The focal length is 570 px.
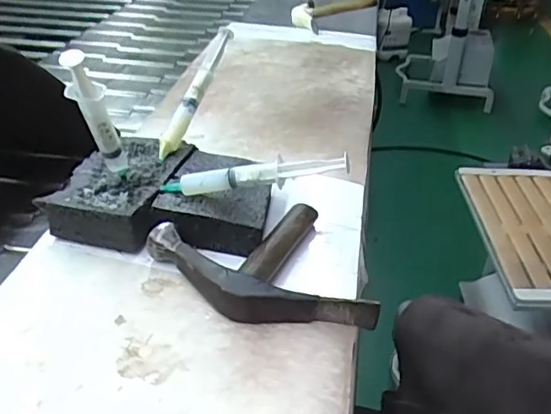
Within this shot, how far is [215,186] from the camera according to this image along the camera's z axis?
17.37 inches

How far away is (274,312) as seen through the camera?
0.379 metres

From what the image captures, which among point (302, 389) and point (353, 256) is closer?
point (302, 389)

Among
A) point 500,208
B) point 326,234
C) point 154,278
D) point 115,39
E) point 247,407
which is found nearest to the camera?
point 247,407

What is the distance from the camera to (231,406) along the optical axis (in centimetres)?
32.8

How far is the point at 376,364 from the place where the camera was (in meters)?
1.224

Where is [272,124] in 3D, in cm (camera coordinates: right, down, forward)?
(-0.4, -9.1, 62.5)

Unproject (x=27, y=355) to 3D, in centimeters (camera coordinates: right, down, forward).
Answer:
(-15.3, 9.1, 35.0)

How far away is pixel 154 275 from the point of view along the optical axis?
1.373 feet

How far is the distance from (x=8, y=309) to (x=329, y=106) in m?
0.415

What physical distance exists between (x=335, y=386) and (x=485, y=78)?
264.0 cm

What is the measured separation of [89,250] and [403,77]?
8.089 feet

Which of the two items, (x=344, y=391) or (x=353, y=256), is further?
(x=353, y=256)

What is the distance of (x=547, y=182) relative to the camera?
109.6cm

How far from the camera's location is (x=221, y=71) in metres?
0.776

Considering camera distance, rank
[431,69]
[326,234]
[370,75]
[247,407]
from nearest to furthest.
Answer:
[247,407], [326,234], [370,75], [431,69]

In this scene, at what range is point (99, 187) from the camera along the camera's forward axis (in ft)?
1.499

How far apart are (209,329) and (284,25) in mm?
719

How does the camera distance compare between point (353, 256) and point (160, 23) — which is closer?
point (353, 256)

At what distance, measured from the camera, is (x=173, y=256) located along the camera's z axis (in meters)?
0.415

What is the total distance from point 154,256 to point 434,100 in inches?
95.55

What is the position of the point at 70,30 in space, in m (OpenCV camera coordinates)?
(-0.403, -0.346, 1.117)

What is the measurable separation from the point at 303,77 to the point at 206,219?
1.235 ft
